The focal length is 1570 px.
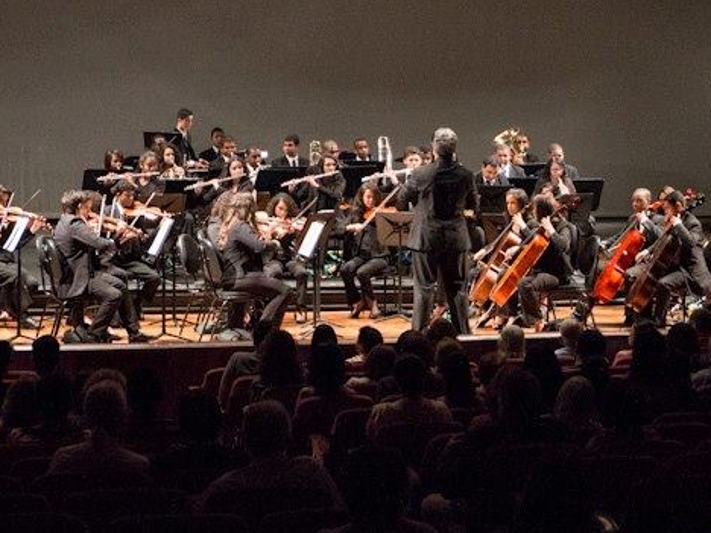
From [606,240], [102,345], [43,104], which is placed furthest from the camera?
[43,104]

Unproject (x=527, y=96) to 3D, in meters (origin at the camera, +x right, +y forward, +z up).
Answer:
(2.01, 18.19, 1.98)

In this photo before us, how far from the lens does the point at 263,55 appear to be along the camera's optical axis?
17948 mm

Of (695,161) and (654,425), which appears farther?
(695,161)

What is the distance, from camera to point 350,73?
18077mm

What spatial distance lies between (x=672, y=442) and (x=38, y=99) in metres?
13.4

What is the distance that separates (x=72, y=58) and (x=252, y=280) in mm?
7022

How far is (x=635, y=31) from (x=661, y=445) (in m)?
13.5

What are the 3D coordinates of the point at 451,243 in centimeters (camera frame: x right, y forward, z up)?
(67, 1086, 16)

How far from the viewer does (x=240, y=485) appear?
185 inches

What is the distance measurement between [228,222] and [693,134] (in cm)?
839

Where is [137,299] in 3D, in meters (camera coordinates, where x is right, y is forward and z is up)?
(-1.68, 12.15, -0.26)

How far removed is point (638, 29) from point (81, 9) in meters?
6.42

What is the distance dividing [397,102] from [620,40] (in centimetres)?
270

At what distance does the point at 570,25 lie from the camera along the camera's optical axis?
18.1 m

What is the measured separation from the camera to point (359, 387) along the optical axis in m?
7.05

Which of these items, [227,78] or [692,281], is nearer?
[692,281]

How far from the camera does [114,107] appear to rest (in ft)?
58.2

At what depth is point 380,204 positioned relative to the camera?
12.8 m

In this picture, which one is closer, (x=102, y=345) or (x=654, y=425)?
(x=654, y=425)

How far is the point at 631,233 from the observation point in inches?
471

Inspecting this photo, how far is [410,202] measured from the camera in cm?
1098

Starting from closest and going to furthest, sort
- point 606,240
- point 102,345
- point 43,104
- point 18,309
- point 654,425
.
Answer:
point 654,425, point 102,345, point 18,309, point 606,240, point 43,104
